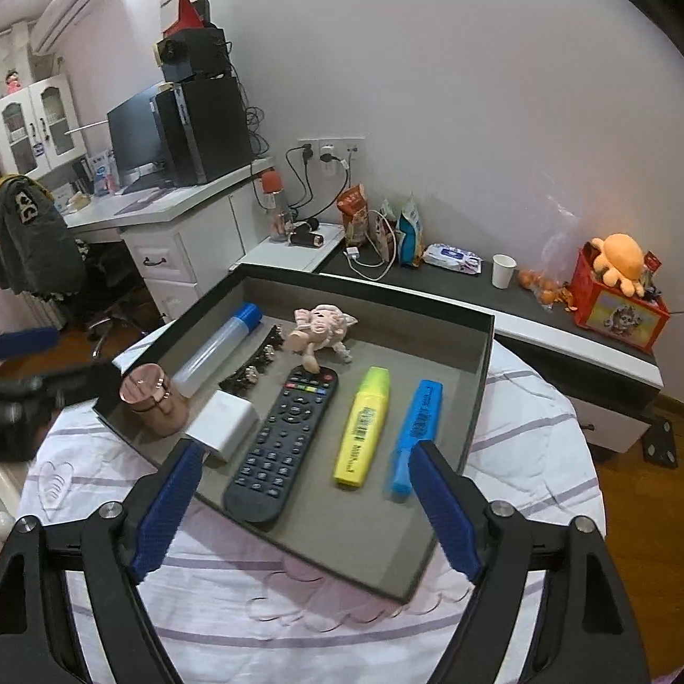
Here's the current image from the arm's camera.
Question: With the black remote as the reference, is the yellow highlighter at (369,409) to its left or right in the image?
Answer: right

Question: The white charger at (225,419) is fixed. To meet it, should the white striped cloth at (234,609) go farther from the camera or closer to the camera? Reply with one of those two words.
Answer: farther

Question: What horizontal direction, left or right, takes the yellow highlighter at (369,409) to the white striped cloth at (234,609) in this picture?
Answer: left

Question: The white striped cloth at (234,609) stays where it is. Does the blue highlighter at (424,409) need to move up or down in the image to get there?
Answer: down

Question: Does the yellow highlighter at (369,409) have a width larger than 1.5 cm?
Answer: yes

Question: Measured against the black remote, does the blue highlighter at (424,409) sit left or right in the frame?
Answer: right

